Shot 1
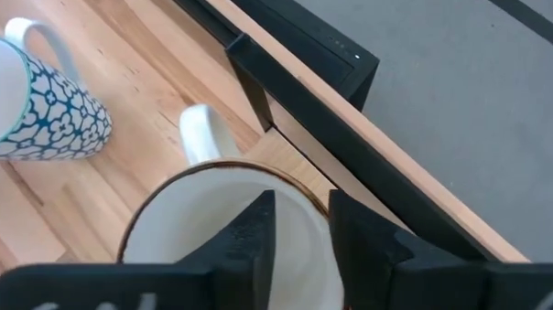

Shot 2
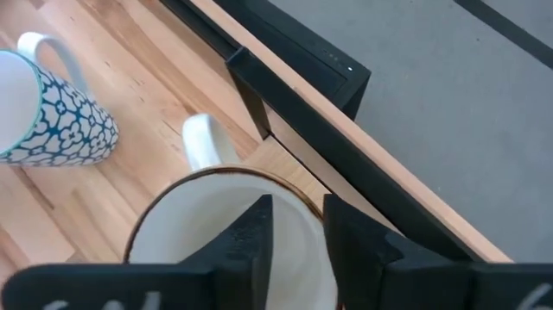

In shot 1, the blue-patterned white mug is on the left.
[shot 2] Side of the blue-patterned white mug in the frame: left.
